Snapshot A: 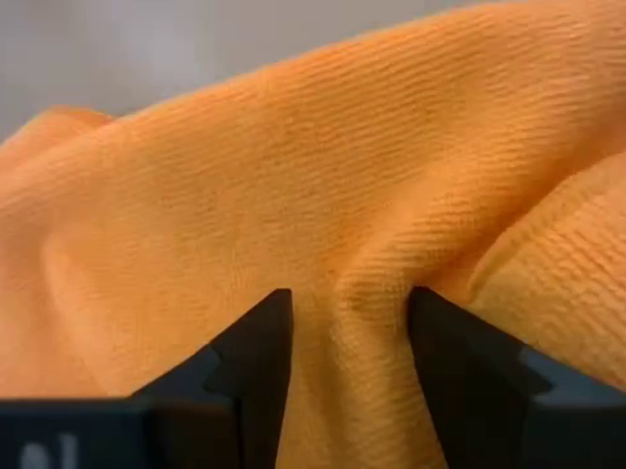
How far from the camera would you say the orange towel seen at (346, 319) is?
10.2 cm
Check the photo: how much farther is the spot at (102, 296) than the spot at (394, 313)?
2.3 cm
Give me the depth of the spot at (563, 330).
8.3 cm
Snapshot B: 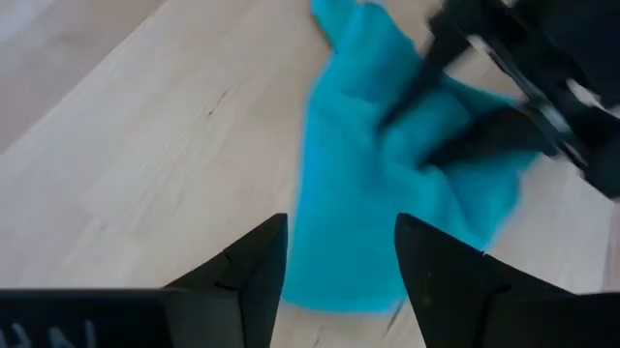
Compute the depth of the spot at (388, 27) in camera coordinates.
23.4 cm
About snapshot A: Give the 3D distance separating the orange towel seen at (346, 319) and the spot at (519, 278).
4.0 cm
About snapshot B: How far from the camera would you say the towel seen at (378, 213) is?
20.5 cm
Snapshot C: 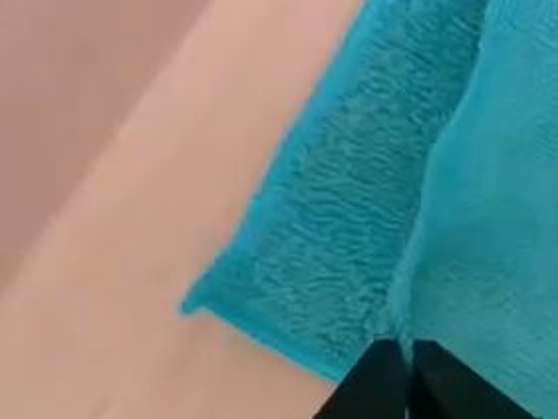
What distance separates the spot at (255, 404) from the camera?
16.2 cm
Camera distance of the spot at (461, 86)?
15.8 cm
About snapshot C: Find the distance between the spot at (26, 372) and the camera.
17.0 cm
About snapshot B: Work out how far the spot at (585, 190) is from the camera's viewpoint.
25.5 cm
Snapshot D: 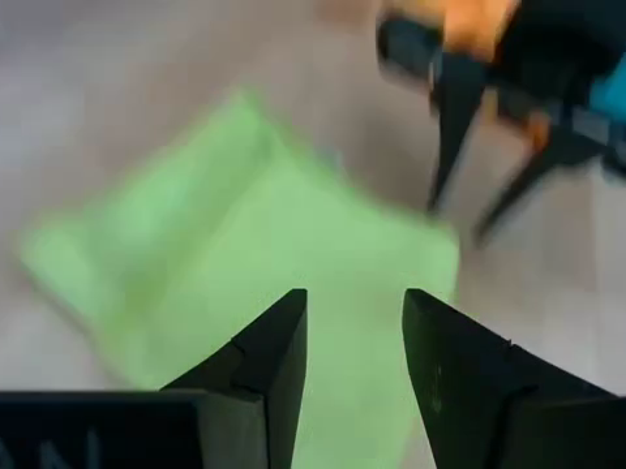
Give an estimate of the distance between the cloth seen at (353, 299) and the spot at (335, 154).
9.9 cm
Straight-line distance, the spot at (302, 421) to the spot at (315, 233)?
9.8 cm
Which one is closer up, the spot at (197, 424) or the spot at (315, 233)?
the spot at (197, 424)
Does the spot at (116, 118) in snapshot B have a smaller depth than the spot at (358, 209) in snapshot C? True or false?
false
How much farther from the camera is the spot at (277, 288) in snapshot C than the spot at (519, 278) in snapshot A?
7.4 cm
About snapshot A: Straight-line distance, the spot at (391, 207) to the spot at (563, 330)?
4.5 cm
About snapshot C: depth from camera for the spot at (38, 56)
17.6 cm
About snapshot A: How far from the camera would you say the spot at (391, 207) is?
10.4 cm
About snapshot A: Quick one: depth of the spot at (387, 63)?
10.2 cm
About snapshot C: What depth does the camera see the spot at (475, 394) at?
7.9 cm
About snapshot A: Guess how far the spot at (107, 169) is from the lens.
11.9 cm
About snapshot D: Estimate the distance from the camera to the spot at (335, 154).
27.0 cm
